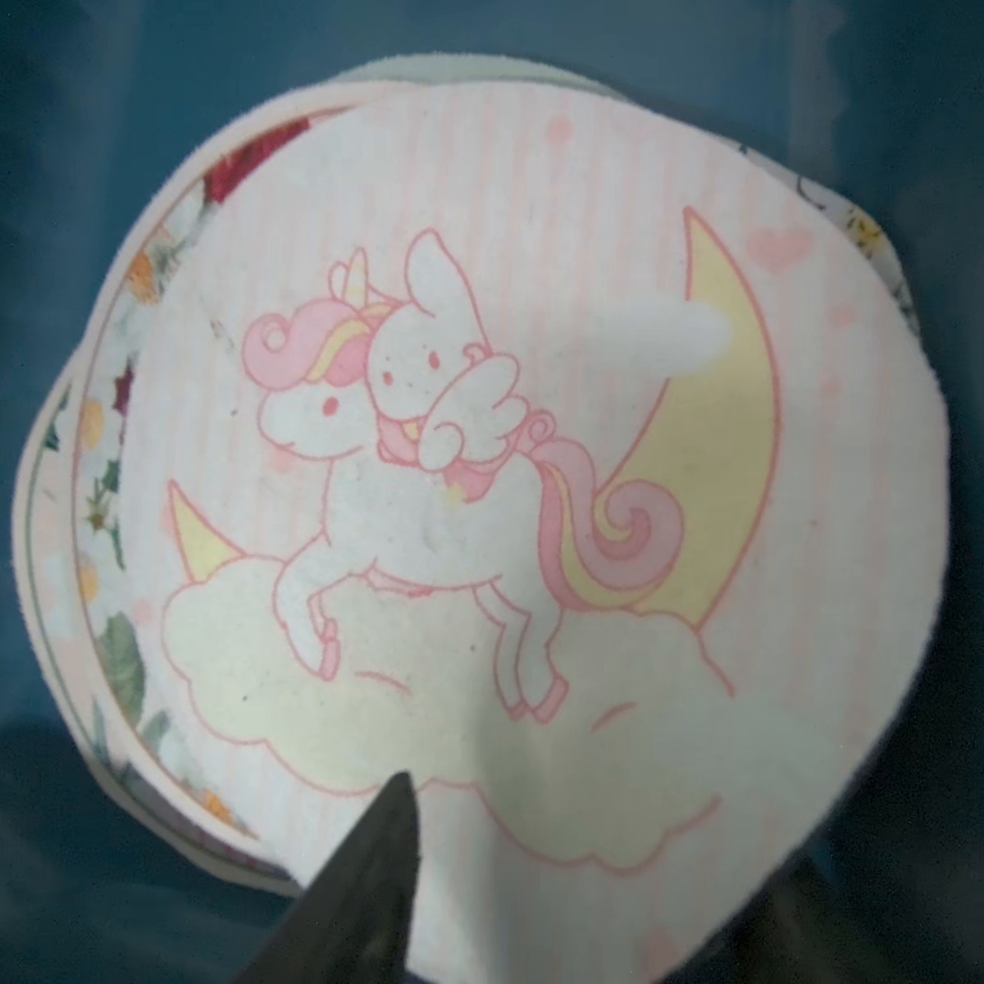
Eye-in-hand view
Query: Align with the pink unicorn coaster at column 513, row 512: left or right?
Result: Left, as far as I can tell.
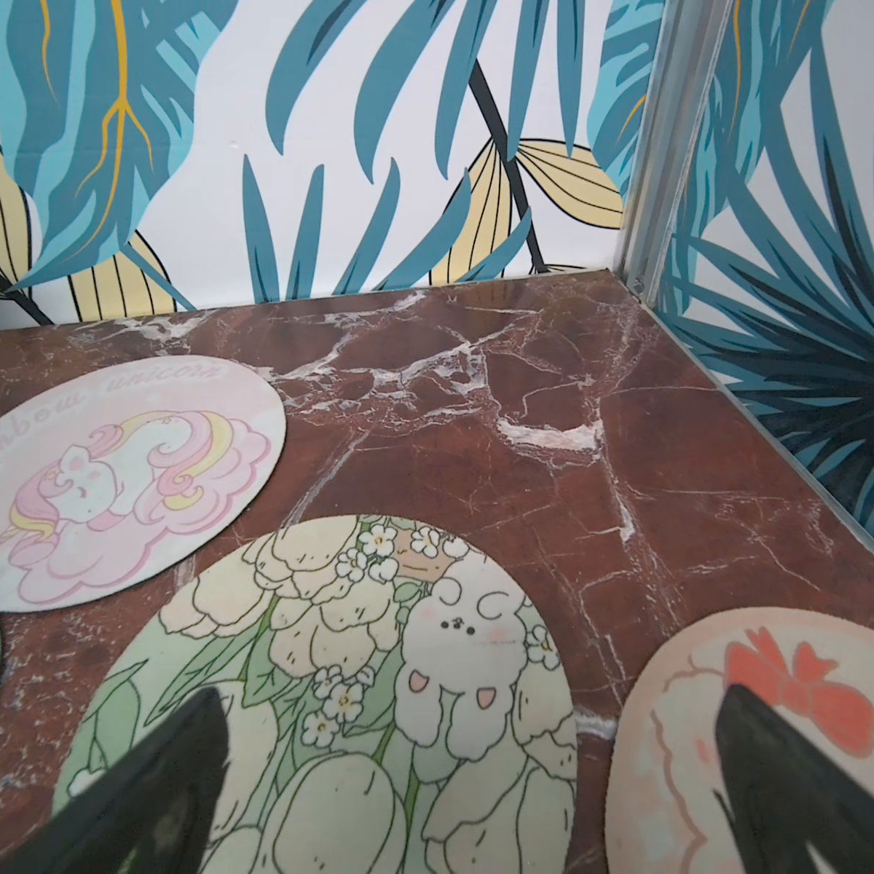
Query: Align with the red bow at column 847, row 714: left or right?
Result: Right, as far as I can tell.
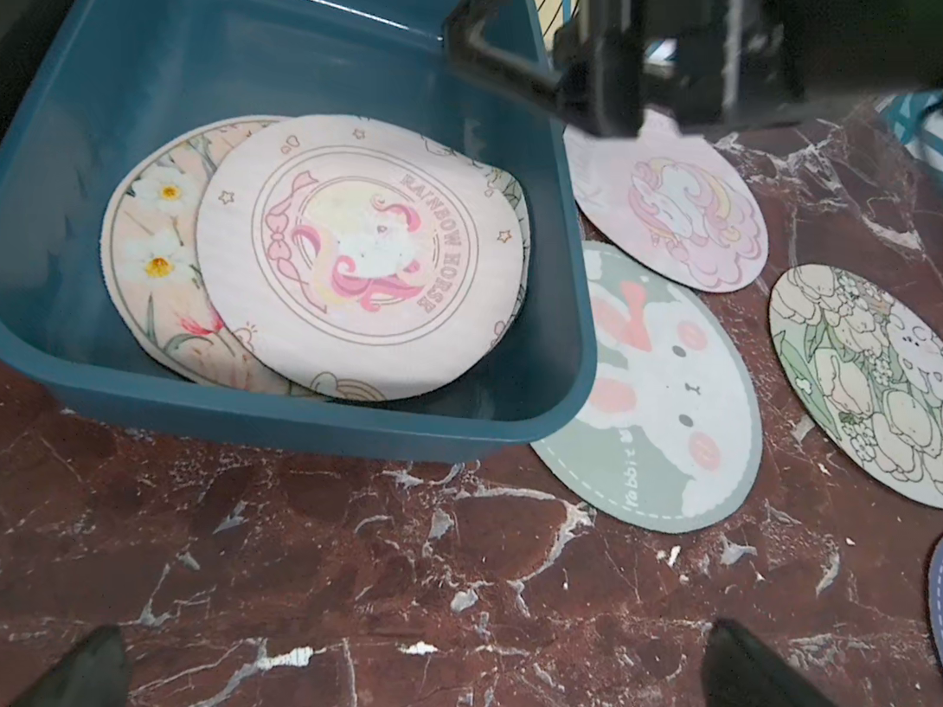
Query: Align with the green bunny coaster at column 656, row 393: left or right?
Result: Right, as far as I can tell.
